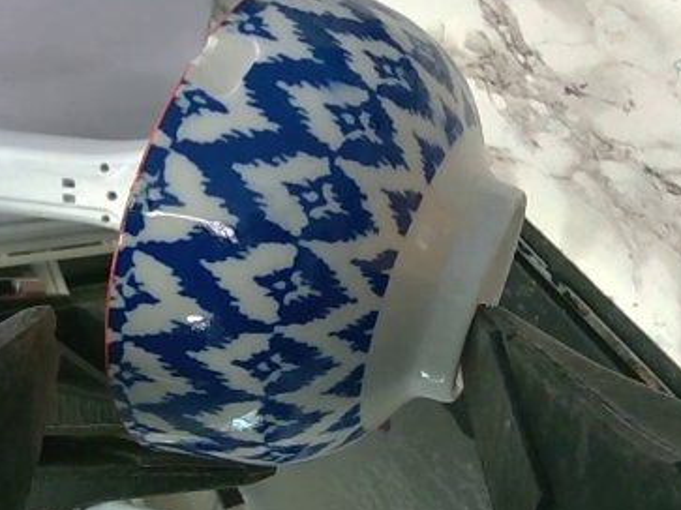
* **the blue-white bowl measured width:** 67mm
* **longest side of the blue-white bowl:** 94mm
